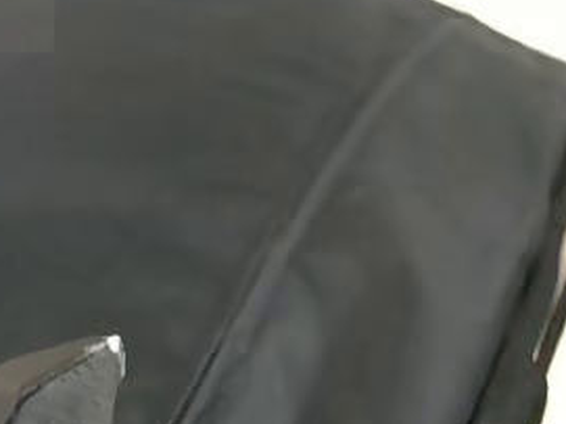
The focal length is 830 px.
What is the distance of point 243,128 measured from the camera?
341 millimetres

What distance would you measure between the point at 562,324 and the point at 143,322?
0.531 ft

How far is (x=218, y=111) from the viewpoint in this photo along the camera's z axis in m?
0.346

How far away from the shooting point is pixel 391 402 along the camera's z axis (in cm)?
27.6

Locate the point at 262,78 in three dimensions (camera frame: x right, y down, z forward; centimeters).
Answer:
(-0.9, -5.7, 36.7)

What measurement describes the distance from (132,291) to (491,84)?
224 mm

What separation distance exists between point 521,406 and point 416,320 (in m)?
0.049

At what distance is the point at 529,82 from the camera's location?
0.426 metres

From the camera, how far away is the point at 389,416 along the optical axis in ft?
0.893

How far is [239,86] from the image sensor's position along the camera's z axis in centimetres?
36.0

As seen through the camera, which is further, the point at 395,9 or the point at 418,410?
the point at 395,9

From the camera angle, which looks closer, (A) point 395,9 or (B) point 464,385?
(B) point 464,385

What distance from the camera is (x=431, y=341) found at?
11.72 inches

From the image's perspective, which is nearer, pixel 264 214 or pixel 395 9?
pixel 264 214

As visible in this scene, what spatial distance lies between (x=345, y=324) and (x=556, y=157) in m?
0.157

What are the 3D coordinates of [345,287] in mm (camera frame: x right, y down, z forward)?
(23, 28, 307)

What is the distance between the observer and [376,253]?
0.321 meters
